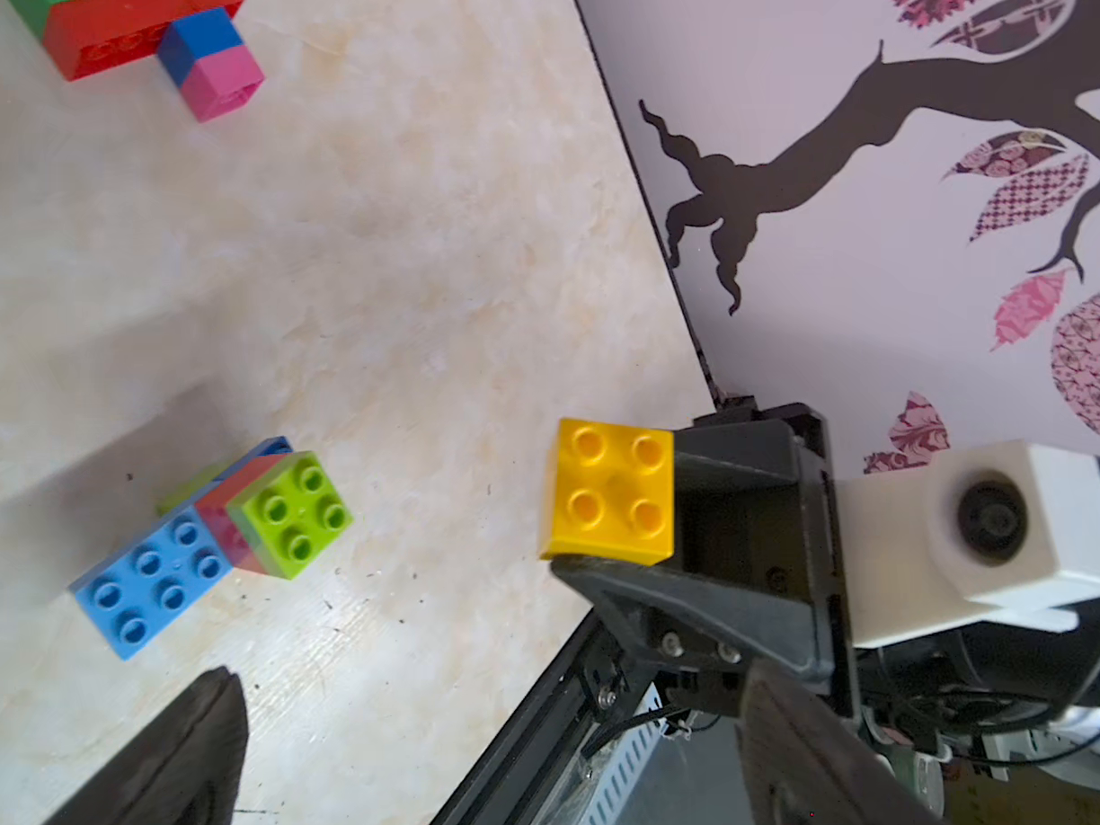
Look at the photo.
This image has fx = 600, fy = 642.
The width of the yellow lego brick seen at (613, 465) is 33mm.
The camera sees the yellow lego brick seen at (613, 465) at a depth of 163mm.
